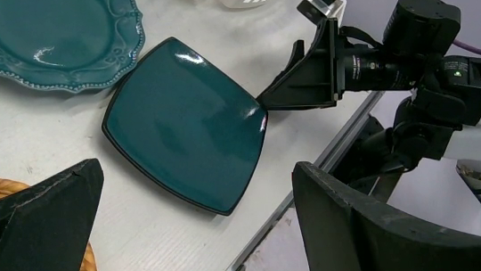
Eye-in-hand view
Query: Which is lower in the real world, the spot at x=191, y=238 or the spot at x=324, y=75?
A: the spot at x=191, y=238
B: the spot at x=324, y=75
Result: A
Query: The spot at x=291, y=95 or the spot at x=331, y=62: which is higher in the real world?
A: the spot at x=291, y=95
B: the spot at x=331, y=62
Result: B
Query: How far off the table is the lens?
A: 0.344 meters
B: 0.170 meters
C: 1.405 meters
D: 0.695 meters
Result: A
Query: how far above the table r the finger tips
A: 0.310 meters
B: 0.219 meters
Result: B
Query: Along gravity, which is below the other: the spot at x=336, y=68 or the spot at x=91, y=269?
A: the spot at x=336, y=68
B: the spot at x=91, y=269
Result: B
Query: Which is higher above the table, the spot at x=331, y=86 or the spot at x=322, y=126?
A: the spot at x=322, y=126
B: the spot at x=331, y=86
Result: B
